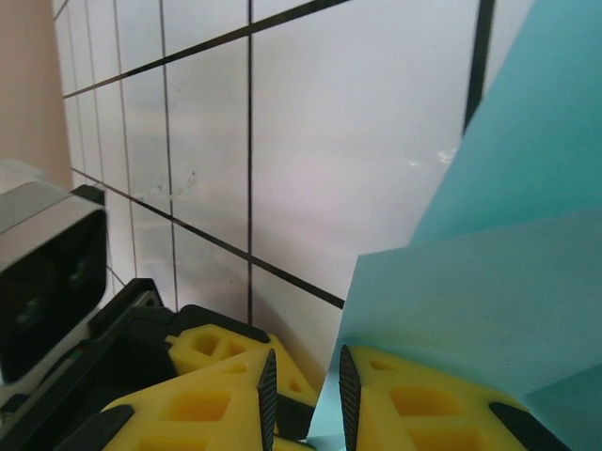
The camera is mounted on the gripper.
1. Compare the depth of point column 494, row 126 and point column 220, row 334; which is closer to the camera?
The closer one is point column 494, row 126.
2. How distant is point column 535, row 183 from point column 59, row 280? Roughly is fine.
Around 0.13 metres, point to point.
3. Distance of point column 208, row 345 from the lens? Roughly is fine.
Looks like 0.15 metres.
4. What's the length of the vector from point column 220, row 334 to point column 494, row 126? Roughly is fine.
Best guess: 0.12 metres.
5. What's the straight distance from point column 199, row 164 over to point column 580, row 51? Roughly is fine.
Around 0.18 metres.
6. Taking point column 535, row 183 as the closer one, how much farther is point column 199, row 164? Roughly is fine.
Roughly 0.13 metres farther from the camera.
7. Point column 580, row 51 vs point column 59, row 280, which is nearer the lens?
It's point column 580, row 51.
